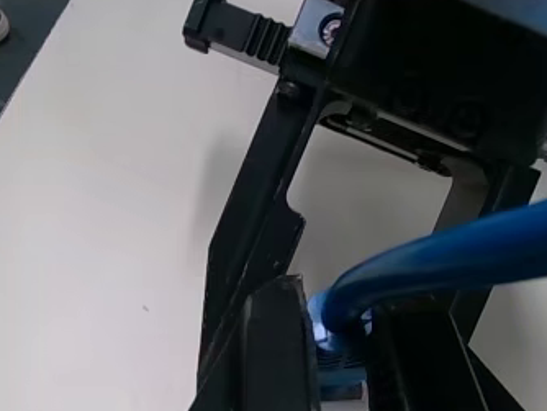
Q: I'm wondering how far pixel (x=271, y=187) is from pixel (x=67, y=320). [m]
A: 0.068 metres.
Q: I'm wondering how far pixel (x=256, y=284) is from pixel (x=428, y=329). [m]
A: 0.042 metres.
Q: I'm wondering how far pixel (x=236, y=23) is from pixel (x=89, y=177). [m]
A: 0.070 metres.
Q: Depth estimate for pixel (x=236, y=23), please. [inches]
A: 5.0 inches.
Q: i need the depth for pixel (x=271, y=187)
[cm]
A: 11.4 centimetres.
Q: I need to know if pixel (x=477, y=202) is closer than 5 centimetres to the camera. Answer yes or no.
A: No.
